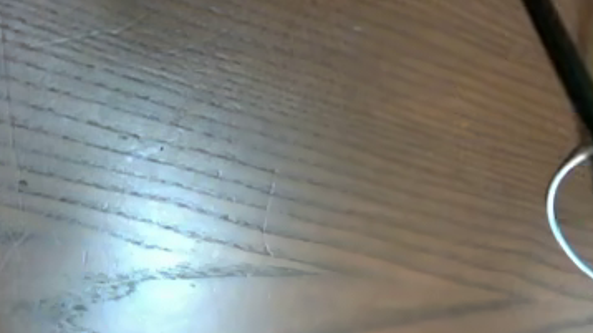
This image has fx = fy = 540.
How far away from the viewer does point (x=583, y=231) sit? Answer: about 9.6 in
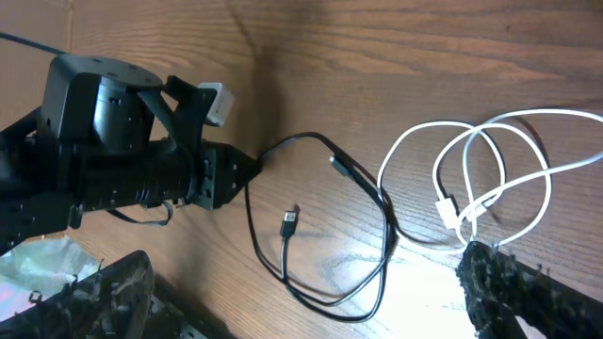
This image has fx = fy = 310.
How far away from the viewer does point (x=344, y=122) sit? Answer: about 13.0 in
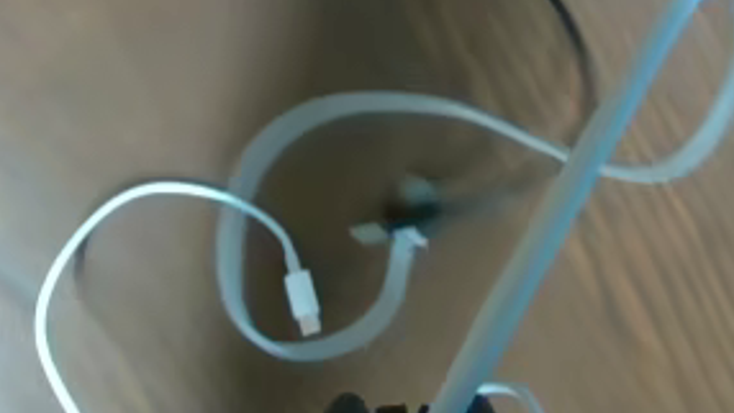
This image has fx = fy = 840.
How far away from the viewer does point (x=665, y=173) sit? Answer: about 15.9 in
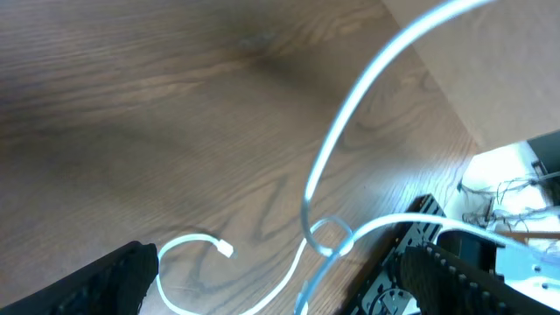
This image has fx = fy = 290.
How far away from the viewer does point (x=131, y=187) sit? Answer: about 12.7 in
